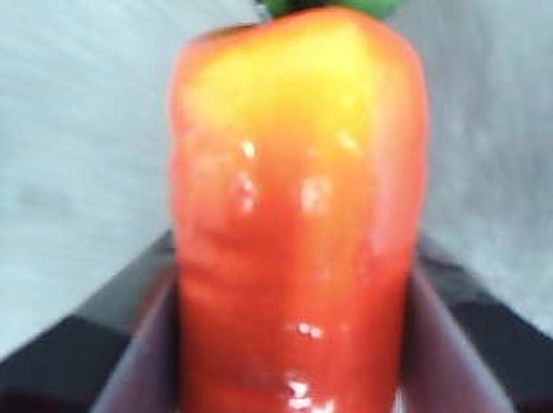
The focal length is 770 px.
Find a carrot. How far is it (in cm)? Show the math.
Position in the image: (300, 114)
Opposite edges: (178, 258), (410, 258)
Apparent size = 410 - 178 = 232 px
Actual size: about 3.2 cm
Distance from the camera = focal length * actual size / apparent size = 770 * 3.2 / 232 = 10.6 cm
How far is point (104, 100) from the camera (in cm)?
16.7
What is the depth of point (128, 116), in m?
0.17
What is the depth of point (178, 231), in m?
0.11
